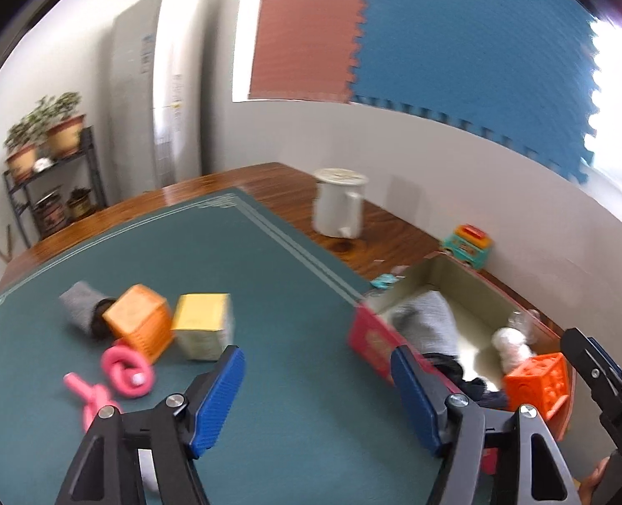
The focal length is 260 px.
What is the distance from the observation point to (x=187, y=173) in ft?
4.125

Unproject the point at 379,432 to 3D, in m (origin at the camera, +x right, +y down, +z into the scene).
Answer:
(0.059, 0.152, 0.173)

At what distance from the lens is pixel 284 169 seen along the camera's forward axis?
2.523ft

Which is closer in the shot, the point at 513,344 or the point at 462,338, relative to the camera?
the point at 513,344

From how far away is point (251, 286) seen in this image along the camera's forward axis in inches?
12.61

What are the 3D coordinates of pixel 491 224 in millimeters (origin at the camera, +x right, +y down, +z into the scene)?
(314, -58, 366)

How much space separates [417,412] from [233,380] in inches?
2.94

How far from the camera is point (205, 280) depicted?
12.81 inches

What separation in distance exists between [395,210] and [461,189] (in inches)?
6.58

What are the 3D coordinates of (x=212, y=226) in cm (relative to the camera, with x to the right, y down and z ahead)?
(-18.1, -5.0, 44.6)

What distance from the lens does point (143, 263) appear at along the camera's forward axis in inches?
13.73

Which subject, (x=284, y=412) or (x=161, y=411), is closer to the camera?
(x=161, y=411)

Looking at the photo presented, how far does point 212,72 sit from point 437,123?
1.295 meters

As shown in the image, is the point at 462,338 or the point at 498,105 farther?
the point at 498,105

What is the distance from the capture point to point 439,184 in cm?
43.2

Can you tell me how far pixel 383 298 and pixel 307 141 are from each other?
58.4 cm

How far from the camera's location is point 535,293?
31.3 cm

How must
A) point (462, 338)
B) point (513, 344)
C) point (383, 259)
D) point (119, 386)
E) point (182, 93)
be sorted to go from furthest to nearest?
1. point (182, 93)
2. point (383, 259)
3. point (462, 338)
4. point (513, 344)
5. point (119, 386)

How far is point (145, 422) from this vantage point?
5.8 cm

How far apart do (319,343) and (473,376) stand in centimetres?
17.8

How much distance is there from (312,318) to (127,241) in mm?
392

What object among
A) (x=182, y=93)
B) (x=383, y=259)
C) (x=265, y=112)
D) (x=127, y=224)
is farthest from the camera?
(x=182, y=93)

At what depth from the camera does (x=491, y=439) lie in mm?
50
